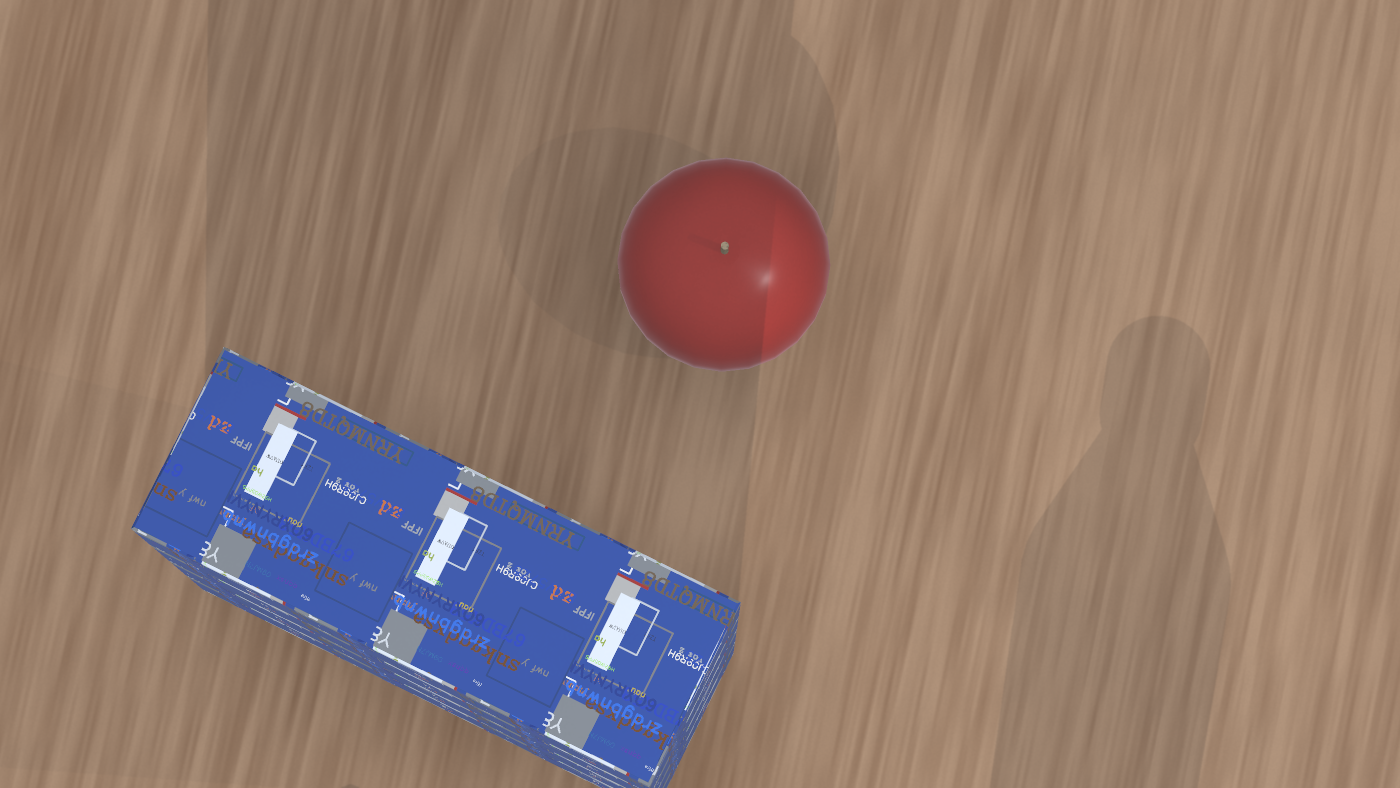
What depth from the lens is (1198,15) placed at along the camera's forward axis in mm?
1676

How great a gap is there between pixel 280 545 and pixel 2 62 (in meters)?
0.304

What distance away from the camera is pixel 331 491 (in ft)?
4.711

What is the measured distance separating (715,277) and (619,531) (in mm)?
102

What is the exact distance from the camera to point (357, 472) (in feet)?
4.713

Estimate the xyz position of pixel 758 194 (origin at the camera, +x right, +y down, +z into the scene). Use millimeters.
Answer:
(18, -63, 1611)

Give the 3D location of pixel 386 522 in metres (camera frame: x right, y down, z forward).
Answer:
(-0.088, 0.036, 1.435)

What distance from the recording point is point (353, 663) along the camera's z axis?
163.7cm

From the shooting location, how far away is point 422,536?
56.47 inches

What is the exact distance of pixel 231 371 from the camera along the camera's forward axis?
1440 mm

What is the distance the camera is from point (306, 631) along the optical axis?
5.111 ft

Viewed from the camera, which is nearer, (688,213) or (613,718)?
(613,718)

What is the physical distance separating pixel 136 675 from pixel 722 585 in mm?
192

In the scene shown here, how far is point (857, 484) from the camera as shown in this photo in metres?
1.657

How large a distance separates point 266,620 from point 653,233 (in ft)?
0.585

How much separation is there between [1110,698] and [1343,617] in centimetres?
8.0

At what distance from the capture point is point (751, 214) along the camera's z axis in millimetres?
1606

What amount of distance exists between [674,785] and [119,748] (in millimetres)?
180

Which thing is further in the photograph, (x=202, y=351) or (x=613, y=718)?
(x=202, y=351)

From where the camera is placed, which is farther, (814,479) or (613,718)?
(814,479)

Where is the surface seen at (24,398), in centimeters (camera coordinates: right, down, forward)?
(-22.0, 0.1, 166.0)
